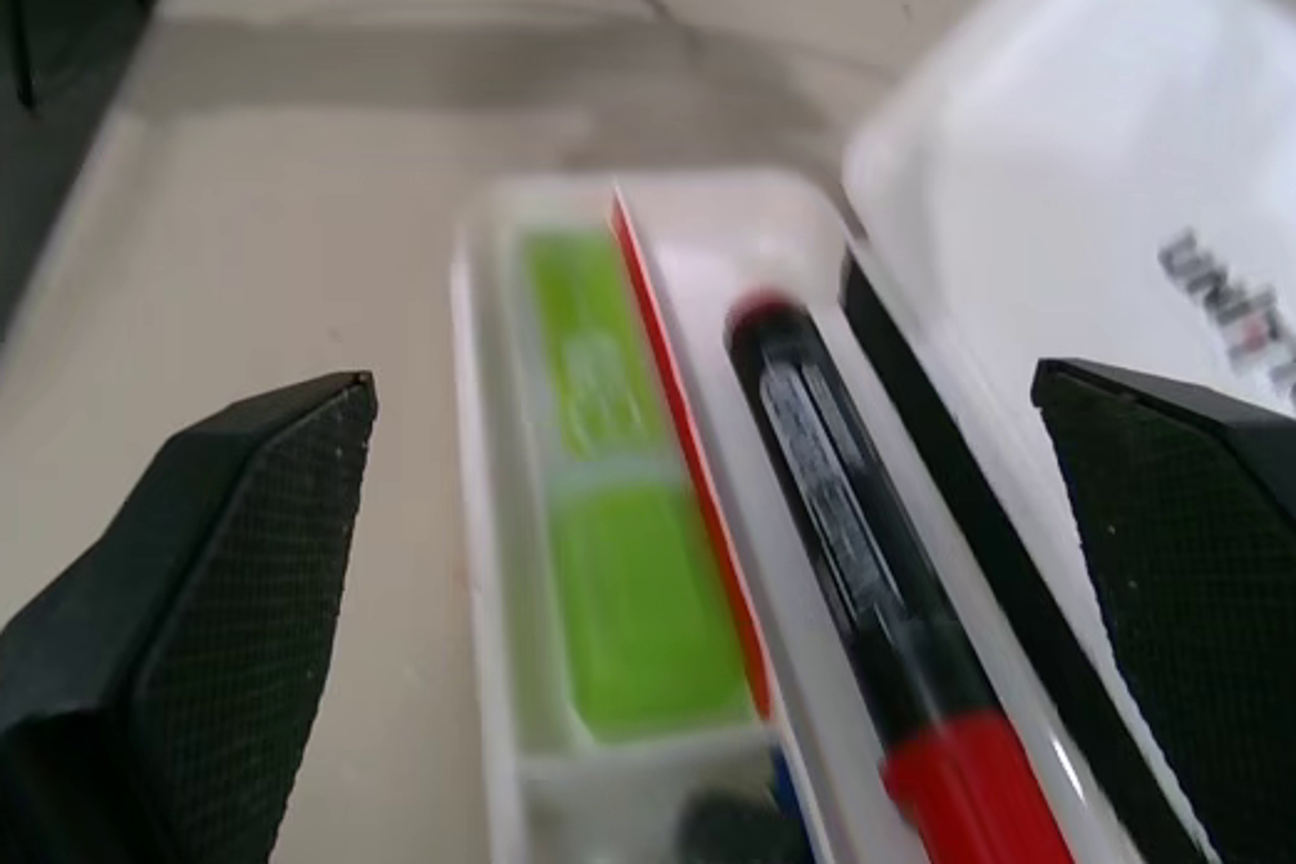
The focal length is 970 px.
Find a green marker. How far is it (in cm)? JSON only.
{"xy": [649, 629], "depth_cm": 15.3}
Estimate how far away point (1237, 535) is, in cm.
7.0
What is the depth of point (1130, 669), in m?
0.086
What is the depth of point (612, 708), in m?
0.145
